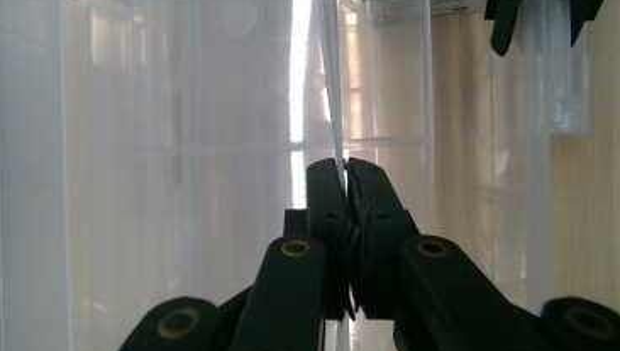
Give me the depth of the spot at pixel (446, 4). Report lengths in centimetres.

24.8cm

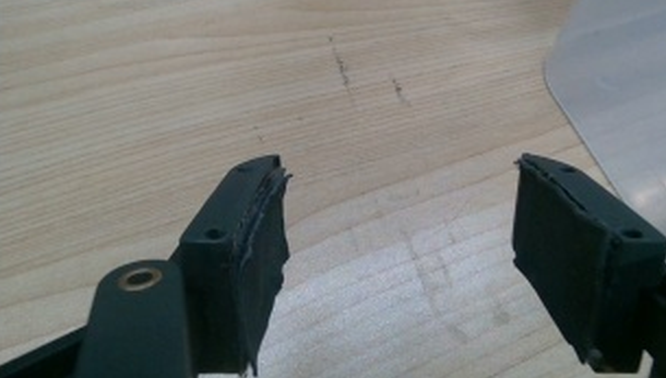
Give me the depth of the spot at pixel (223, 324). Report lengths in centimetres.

7.4cm

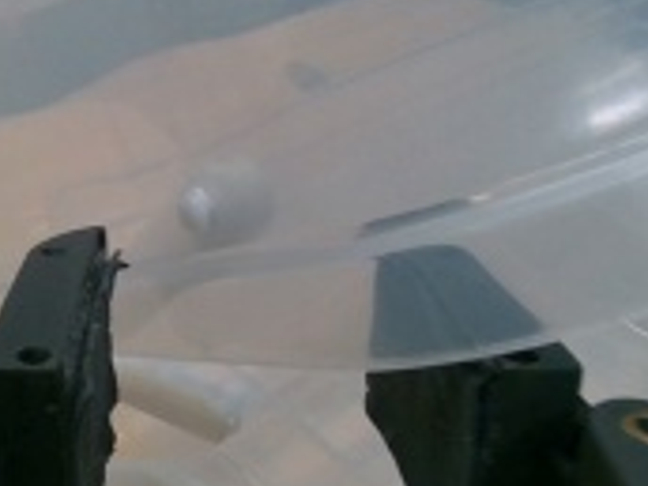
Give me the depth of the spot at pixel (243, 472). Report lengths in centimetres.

30.3cm

